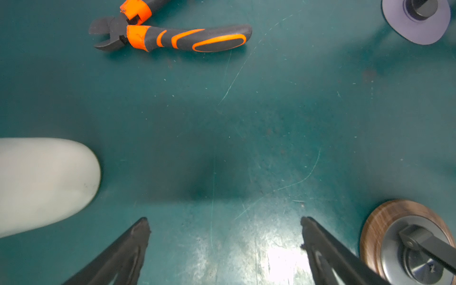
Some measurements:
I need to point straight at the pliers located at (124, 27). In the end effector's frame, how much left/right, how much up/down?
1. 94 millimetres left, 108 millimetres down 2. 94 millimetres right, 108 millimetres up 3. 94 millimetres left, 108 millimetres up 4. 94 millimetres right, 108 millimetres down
3. 94 millimetres left, 108 millimetres up
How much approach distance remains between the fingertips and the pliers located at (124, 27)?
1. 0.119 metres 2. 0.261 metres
1. 0.119 metres
